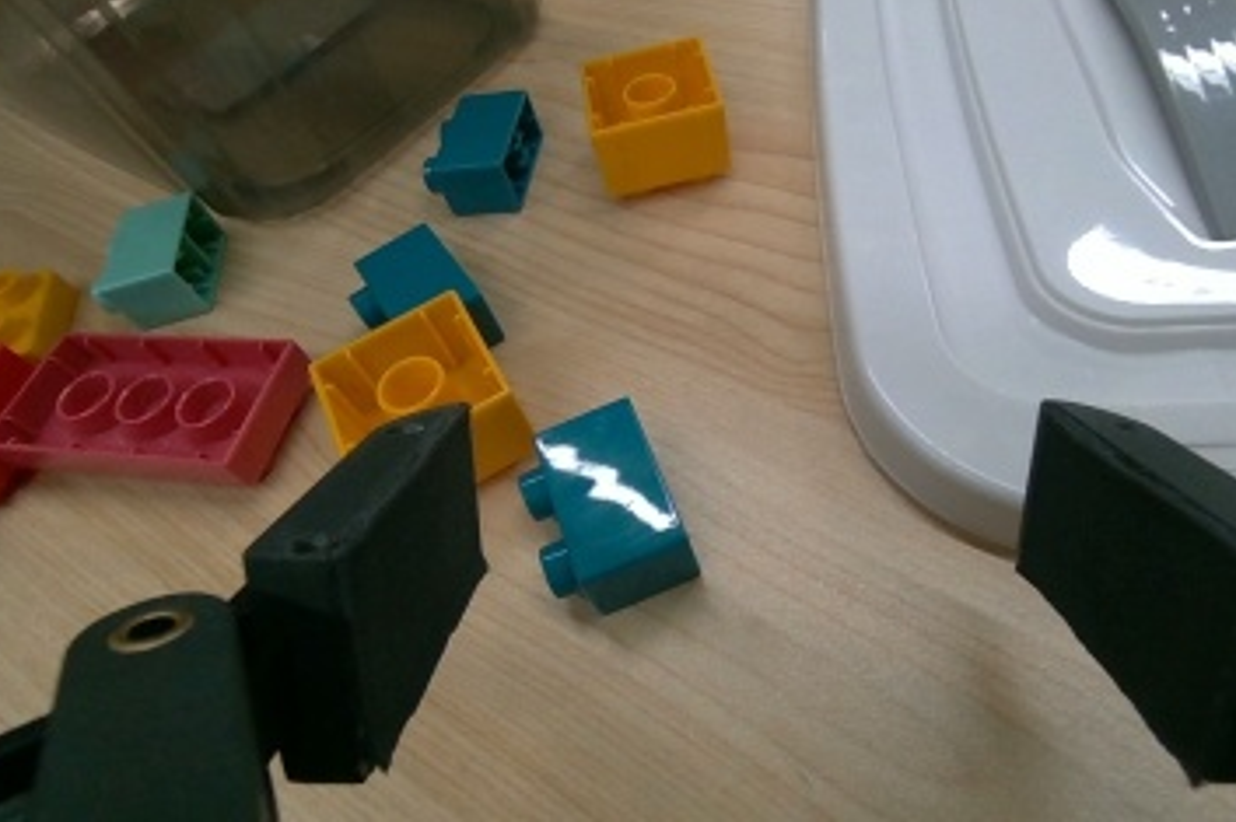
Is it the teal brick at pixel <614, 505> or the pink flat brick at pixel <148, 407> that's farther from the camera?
the pink flat brick
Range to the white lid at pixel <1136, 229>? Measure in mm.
~152 mm
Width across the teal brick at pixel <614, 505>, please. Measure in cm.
~2.0 cm
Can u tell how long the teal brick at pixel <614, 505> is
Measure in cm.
~3.4 cm
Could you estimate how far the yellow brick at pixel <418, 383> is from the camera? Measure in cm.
~14.6 cm
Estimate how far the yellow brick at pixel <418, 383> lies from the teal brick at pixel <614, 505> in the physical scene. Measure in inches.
~1.9 in
